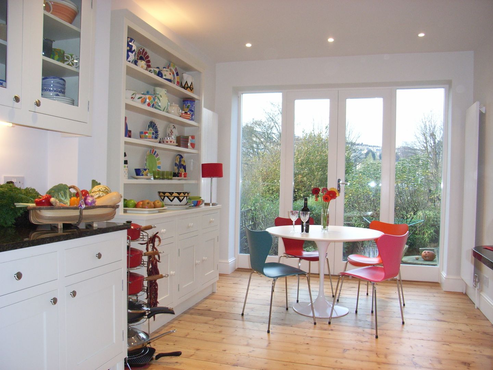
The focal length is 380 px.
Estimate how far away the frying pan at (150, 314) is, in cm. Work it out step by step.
Edge pixels: (127, 316), (174, 312)
True size ≈ 31.1 cm
Size in pixels = sqrt((174 - 127)^2 + (316 - 312)^2) = 47 px
Depth = focal length * true size / size in pixels = 380 * 31.1 / 47 = 251.4 cm
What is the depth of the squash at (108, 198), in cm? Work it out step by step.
Edge pixels: (95, 199), (121, 198)
True size ≈ 14.9 cm
Size in pixels = sqrt((121 - 95)^2 + (199 - 198)^2) = 26 px
Depth = focal length * true size / size in pixels = 380 * 14.9 / 26 = 217.8 cm
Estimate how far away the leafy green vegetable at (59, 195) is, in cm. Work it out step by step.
Edge pixels: (47, 191), (69, 204)
True size ≈ 14.4 cm
Size in pixels = sqrt((69 - 47)^2 + (204 - 191)^2) = 26 px
Depth = focal length * true size / size in pixels = 380 * 14.4 / 26 = 210.5 cm
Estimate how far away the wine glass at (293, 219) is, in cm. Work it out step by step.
Edge pixels: (293, 210), (293, 230)
True size ≈ 19.8 cm
Size in pixels = 230 - 210 = 20 px
Depth = focal length * true size / size in pixels = 380 * 19.8 / 20 = 376.2 cm
